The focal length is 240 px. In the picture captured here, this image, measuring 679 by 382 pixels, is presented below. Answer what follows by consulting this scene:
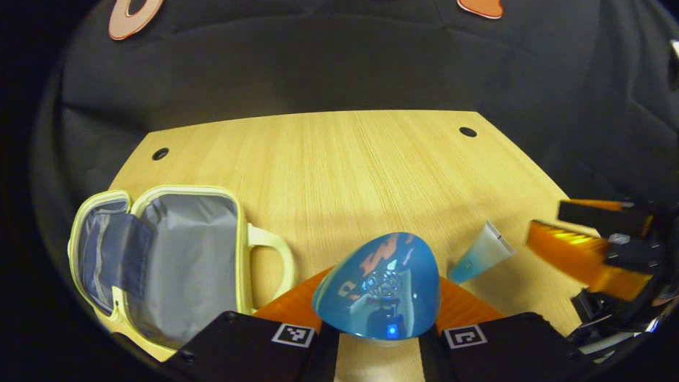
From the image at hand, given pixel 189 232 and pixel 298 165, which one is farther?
pixel 298 165

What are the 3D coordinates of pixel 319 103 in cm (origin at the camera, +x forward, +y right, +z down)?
(57.5, -6.1, -26.0)

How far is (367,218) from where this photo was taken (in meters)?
0.360

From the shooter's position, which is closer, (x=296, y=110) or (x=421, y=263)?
(x=421, y=263)

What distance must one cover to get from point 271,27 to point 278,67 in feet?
0.394

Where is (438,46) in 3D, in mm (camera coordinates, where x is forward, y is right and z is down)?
(427, 229, -401)

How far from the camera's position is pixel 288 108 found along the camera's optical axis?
0.577 metres

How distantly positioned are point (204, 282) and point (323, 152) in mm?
371

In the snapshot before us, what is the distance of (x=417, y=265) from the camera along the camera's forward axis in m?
0.097

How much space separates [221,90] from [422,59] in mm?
518

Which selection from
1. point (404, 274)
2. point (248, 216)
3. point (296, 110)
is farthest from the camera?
point (296, 110)

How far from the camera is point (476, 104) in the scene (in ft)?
1.884

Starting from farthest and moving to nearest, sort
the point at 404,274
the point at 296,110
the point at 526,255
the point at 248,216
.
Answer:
1. the point at 296,110
2. the point at 248,216
3. the point at 526,255
4. the point at 404,274

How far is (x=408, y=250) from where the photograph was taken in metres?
0.104

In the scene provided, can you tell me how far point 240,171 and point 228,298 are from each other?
29.4 cm

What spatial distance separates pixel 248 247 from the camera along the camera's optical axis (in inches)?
11.69

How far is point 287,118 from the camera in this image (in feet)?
1.971

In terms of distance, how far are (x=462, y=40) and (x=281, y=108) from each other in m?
0.523

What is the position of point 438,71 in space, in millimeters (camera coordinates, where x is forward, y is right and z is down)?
(485, 248, -350)

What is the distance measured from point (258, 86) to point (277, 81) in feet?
0.164

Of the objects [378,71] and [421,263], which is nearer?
[421,263]

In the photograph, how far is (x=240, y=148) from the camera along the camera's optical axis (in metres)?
0.511

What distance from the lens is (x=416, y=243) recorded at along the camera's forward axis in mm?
108
